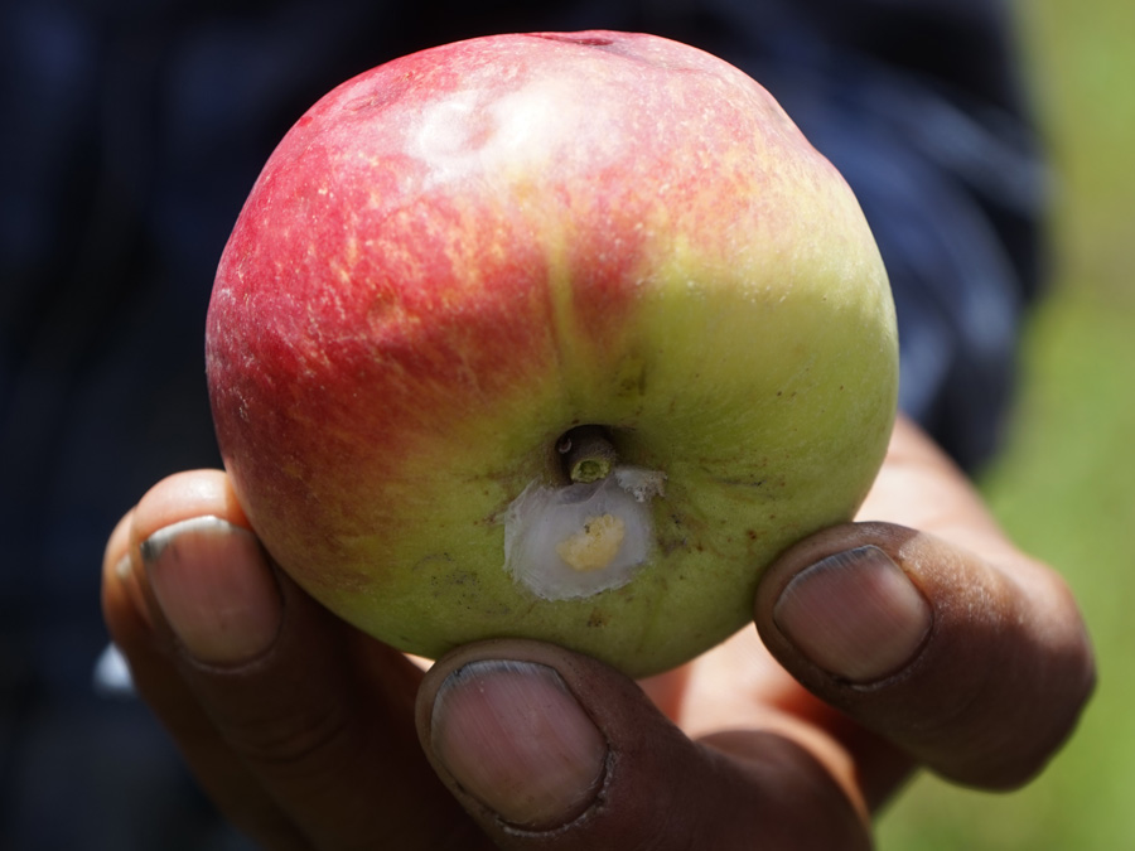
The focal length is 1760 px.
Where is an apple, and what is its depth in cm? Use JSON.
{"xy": [550, 344], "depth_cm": 16.9}
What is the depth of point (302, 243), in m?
0.175
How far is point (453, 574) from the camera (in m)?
0.181
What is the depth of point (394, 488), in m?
0.174
